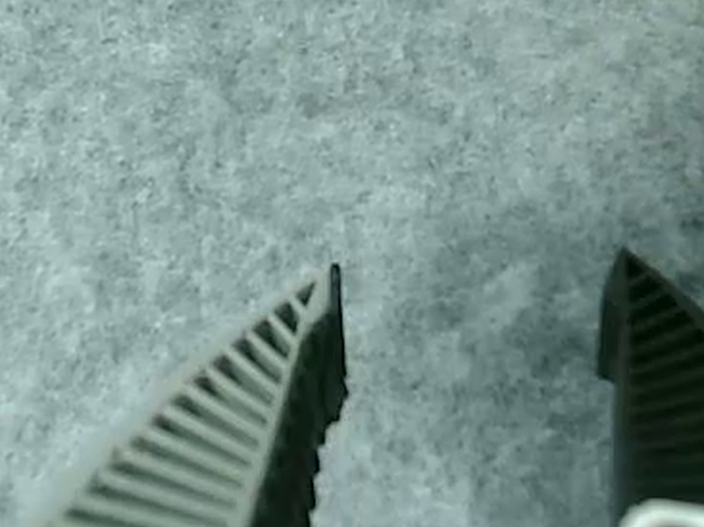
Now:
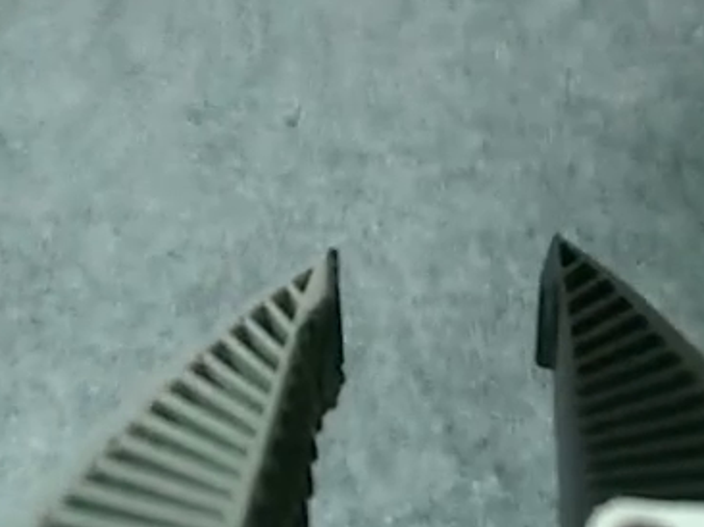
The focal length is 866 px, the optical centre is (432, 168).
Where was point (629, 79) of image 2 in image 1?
out of view
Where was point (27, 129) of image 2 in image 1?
out of view
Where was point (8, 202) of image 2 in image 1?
out of view
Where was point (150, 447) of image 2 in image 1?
on the gripper
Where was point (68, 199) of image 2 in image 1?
out of view
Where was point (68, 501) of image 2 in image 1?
on the gripper
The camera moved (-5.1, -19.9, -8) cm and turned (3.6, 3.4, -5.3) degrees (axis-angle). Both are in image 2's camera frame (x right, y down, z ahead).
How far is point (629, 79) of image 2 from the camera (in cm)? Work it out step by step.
In image 1: out of view, so can't triangulate
Depth ≈ 31.3 cm
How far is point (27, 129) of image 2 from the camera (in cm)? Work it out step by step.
In image 1: out of view, so can't triangulate
Depth ≈ 33.5 cm
